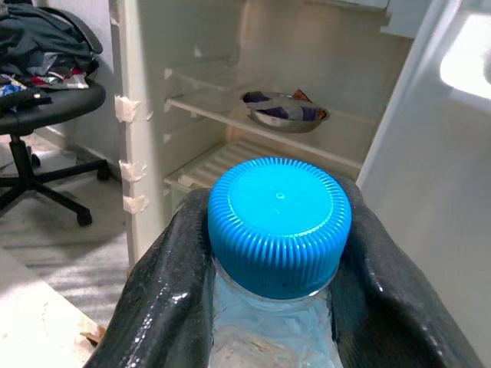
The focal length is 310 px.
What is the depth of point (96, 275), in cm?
100.5
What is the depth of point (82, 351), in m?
0.815
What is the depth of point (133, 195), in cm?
62.3
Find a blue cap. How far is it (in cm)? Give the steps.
Position in the image: (280, 214)
Opposite edges: (209, 228), (349, 228)
Size in pixels = 349 − 209 = 140 px
Physical size ≈ 3.0 cm
Distance = focal length × physical size ÷ size in pixels = 310 × 3.0 ÷ 140 = 6.6 cm
